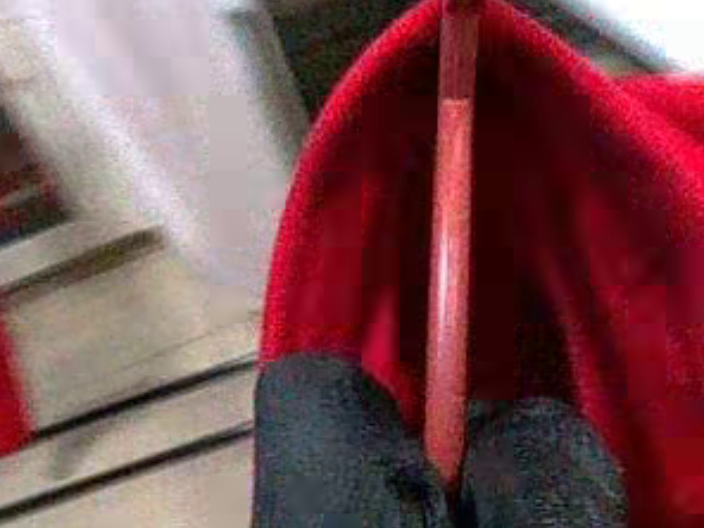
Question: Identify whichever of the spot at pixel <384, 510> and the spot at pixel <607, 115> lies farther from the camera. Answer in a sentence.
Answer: The spot at pixel <607, 115> is further.

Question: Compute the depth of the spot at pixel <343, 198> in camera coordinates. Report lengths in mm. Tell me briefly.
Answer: About 111 mm from the camera.

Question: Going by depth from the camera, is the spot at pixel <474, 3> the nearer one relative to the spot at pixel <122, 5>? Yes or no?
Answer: yes

